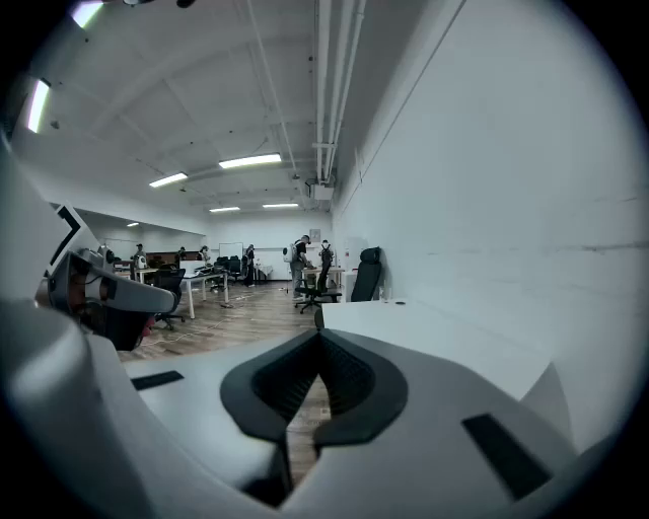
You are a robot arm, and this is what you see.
Which is closer to the camera if you compare the table seen at (435, 340) and the spot at pixel (300, 274)? Answer: the table seen at (435, 340)
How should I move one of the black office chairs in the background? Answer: Hold the backrest and roll it slowly.
Calculate the distance from the spot at pixel (212, 304) to the table seen at (435, 340). Answer: around 414 centimeters
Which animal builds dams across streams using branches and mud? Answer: A beaver.
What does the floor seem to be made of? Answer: Wood or wood-look planks.
what depth is the spot at pixel (212, 304) at Answer: around 311 centimeters
Estimate how far from the lens the spot at pixel (385, 200) is. Answer: around 135 centimeters
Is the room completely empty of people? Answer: No, people are there.
